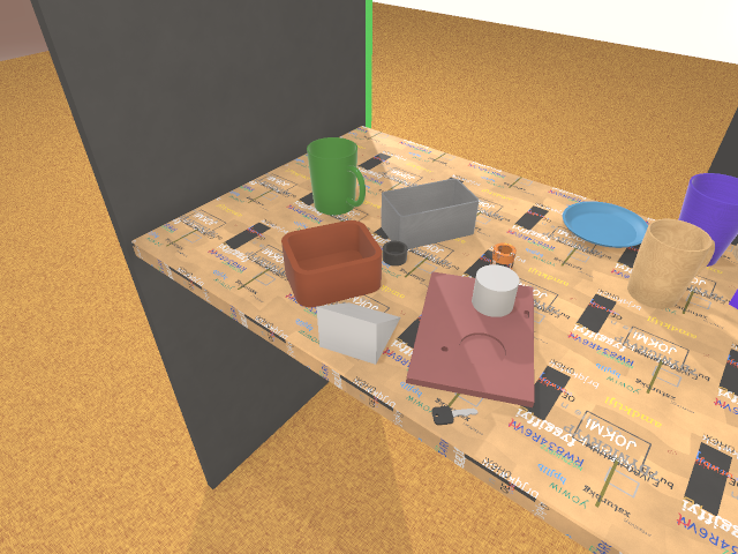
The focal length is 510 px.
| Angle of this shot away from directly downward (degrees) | 51 |
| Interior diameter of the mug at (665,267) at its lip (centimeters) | 6.8 |
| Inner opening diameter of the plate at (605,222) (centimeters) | 12.3 |
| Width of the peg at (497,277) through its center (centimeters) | 5.3 |
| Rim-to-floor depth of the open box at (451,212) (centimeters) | 5.8 |
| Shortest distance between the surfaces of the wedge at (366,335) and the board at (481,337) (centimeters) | 2.6 |
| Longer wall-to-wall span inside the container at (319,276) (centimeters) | 10.4 |
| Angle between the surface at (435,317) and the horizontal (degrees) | 0 |
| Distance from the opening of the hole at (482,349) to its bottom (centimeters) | 0.4 |
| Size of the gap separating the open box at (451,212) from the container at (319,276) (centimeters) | 5.2 |
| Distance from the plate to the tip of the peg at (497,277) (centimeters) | 4.3 |
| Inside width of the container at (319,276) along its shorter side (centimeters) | 8.5 |
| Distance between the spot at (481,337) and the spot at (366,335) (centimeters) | 14.9 |
